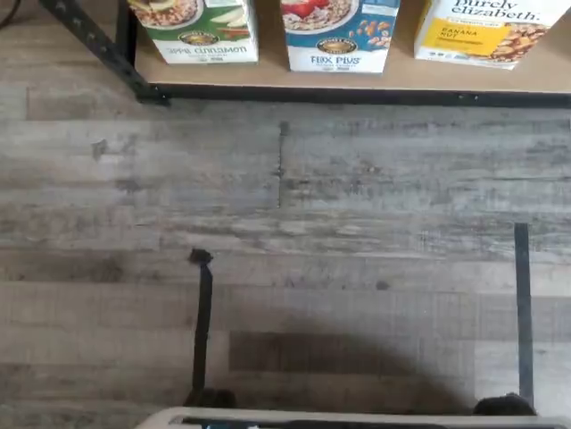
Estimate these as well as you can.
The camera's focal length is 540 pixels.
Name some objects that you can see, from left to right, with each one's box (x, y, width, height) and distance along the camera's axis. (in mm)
black metal shelf: [39, 0, 532, 108]; 661 mm
white yellow granola box: [128, 0, 130, 63]; 645 mm
black tape strip: [189, 249, 24, 143]; 809 mm
blue cereal box: [281, 0, 119, 73]; 632 mm
white yellow granola box: [415, 0, 156, 70]; 628 mm
black tape strip: [514, 223, 20, 184]; 771 mm

